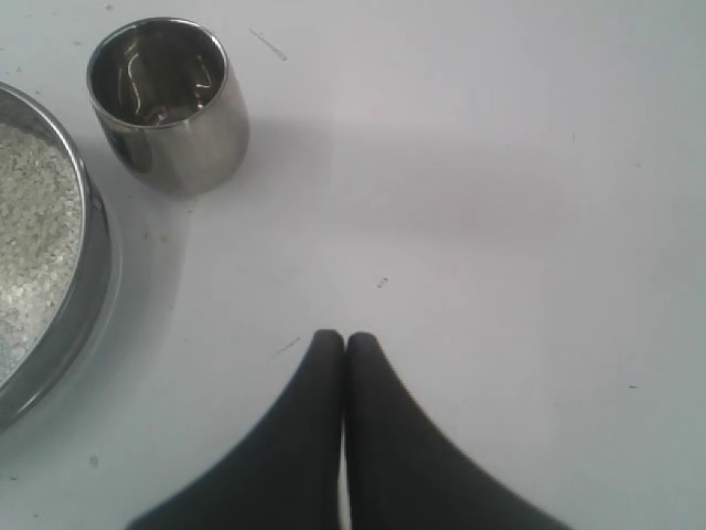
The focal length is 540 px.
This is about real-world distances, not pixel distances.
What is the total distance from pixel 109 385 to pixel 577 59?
38.1 cm

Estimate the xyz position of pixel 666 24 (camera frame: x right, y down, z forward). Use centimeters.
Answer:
(24.3, -16.9, 42.2)

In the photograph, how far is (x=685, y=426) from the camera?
29.2cm

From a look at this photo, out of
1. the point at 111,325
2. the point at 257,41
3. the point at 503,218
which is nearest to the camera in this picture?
the point at 111,325

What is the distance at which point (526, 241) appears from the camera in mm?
338

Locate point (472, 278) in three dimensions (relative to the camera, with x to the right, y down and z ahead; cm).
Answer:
(7.3, 2.0, 32.6)

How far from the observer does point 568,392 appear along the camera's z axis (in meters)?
0.30

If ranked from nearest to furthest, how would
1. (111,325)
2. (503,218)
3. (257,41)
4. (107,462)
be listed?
(107,462) < (111,325) < (503,218) < (257,41)

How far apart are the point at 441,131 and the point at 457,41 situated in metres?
0.09

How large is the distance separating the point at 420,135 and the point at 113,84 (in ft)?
0.63

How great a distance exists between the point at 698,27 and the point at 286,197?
0.35m

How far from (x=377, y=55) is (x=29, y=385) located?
0.30m

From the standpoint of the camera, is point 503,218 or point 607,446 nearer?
point 607,446

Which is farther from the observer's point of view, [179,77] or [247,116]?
[247,116]

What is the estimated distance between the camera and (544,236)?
339 millimetres

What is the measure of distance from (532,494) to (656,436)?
0.07 meters

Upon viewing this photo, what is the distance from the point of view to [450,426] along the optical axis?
0.29 m

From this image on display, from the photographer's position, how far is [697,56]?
40.9cm

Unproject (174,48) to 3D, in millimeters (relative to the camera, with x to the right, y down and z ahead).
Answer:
(-101, -113, 315)

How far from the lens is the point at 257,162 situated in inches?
14.14

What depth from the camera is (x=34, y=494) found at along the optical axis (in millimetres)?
270

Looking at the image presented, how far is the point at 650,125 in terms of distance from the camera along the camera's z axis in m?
0.38

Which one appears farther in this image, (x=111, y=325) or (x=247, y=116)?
(x=247, y=116)
